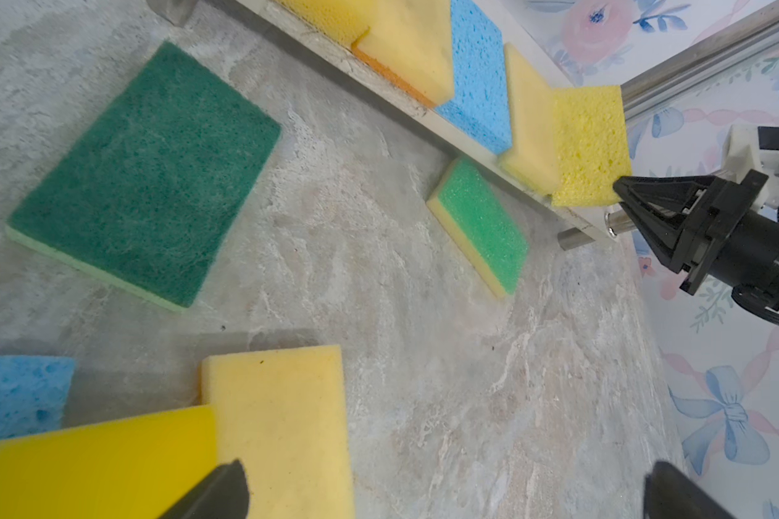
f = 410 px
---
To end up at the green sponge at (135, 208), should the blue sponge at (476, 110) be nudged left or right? left
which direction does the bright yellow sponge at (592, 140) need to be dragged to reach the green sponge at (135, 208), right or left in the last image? left
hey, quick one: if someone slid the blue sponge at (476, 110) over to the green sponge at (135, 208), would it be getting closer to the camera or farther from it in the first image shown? closer
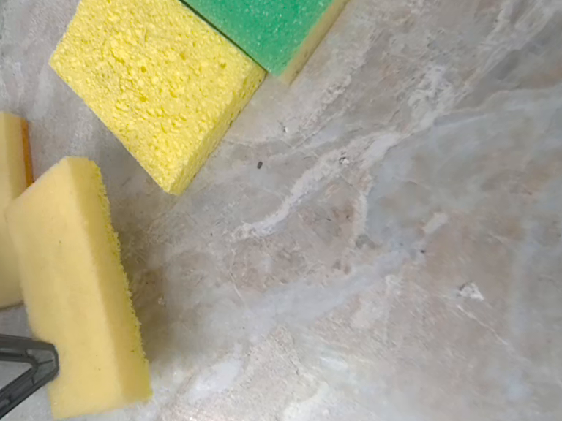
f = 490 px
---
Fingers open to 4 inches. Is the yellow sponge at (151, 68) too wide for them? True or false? false
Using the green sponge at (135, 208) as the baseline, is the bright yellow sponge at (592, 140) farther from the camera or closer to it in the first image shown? farther
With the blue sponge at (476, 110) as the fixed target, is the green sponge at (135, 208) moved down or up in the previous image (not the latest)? up
